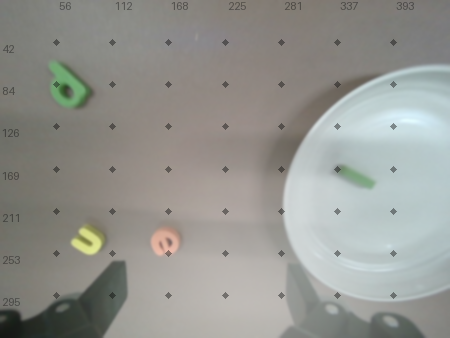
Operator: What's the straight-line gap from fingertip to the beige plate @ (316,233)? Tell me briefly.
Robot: Distance from the fingertips to the beige plate @ (316,233): 12.3 centimeters.
